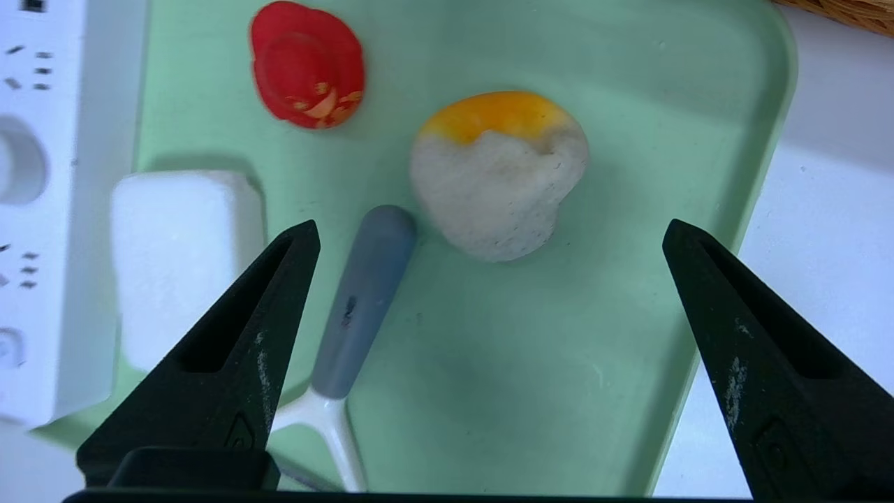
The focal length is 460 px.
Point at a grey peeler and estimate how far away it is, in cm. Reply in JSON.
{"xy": [363, 301], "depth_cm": 18.6}
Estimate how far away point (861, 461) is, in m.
0.063
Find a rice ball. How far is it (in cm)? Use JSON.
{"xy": [498, 183], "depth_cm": 14.8}
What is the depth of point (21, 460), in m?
0.238
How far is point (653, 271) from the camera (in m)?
0.187
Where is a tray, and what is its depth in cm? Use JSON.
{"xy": [670, 391], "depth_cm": 18.5}
